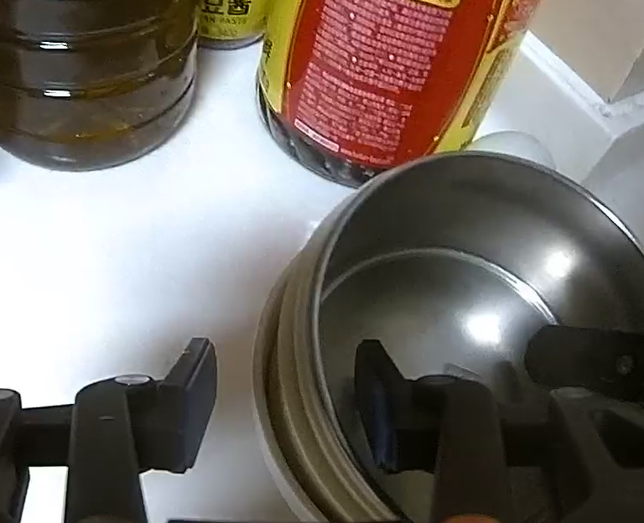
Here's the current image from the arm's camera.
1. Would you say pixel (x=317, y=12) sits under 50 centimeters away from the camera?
Yes.
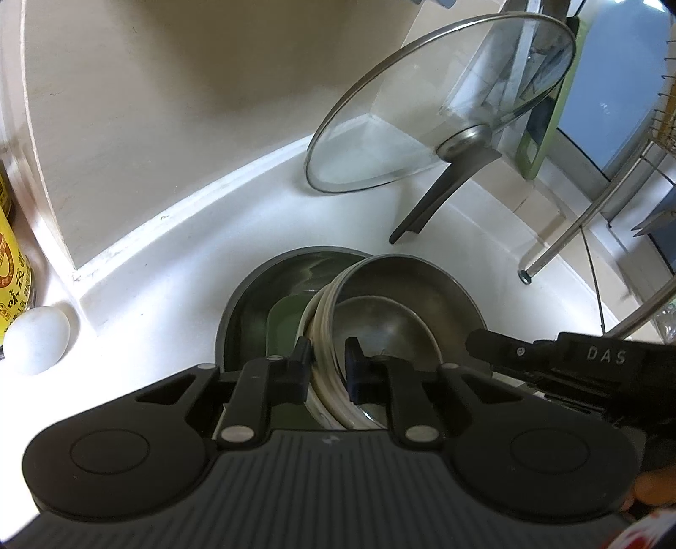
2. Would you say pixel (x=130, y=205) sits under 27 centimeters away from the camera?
Yes.
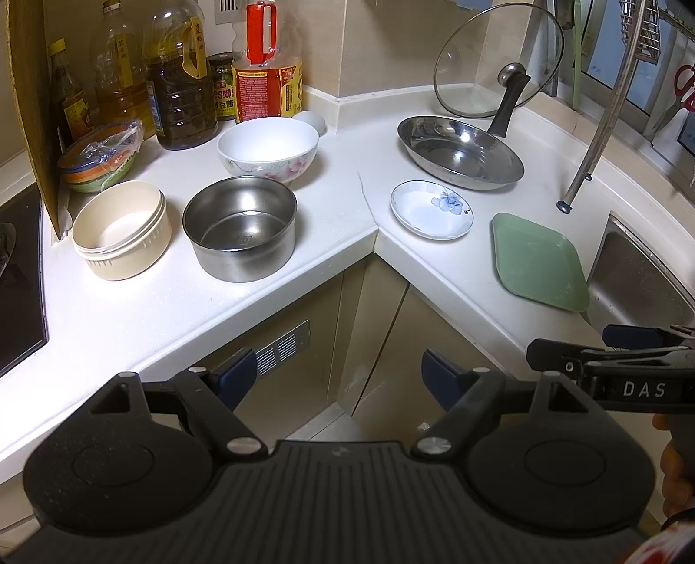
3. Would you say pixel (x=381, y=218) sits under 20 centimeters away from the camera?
No.
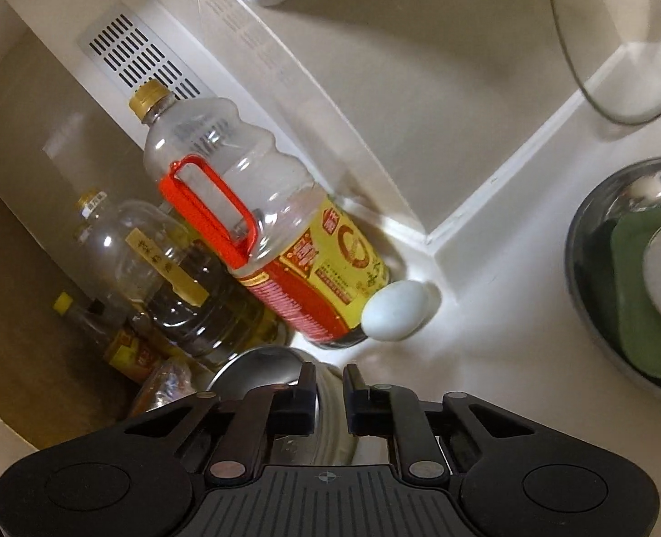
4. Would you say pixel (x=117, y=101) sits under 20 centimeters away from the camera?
No.
